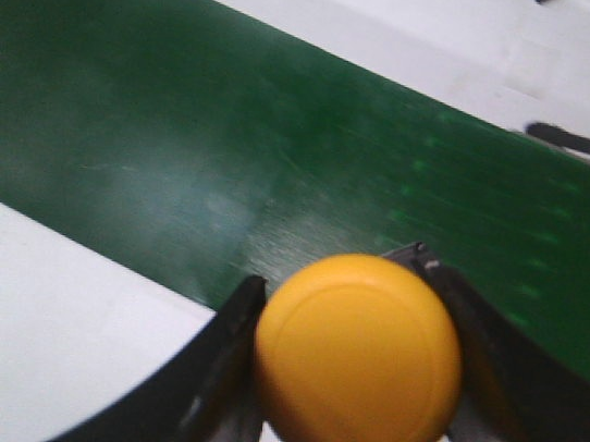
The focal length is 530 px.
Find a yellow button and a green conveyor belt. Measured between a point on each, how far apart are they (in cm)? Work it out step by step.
Yellow button: at (359, 360), depth ≈ 8.8 cm
Green conveyor belt: at (194, 143), depth ≈ 27.8 cm
Gap in the image plane ≈ 9.5 cm
Depth gap = 27.8 − 8.8 = 19.0 cm
Distance = √(gap in the image plane² + depth gap²) = √(9.5² + 19.0²) = 21.2 cm
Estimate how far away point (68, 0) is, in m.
0.30
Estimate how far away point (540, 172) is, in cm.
27.4
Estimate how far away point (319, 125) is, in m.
0.28
